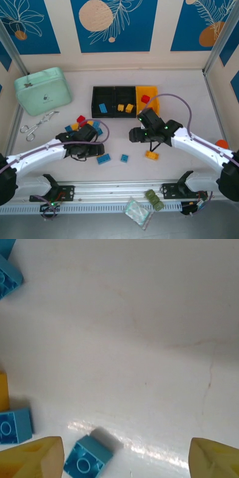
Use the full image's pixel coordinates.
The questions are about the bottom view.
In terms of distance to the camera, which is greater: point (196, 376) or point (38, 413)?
point (38, 413)
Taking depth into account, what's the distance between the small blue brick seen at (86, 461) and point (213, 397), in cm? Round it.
12
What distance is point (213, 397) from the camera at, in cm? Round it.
19
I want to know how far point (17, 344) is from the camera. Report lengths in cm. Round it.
25
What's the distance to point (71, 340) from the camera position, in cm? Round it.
23
